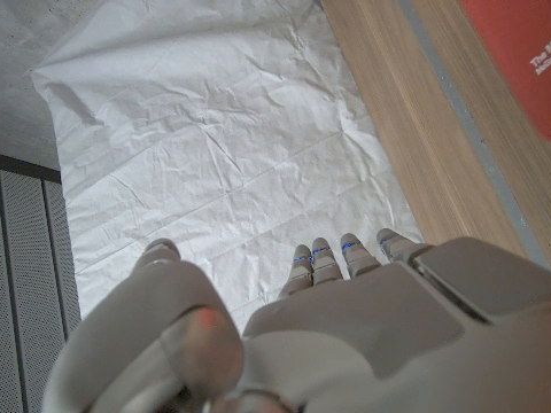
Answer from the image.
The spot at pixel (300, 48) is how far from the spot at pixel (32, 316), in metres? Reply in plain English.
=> About 1.509 m apart.
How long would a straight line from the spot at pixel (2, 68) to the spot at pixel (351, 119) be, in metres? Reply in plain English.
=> About 1.223 m.
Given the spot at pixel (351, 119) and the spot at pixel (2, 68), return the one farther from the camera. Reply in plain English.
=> Probably the spot at pixel (2, 68).
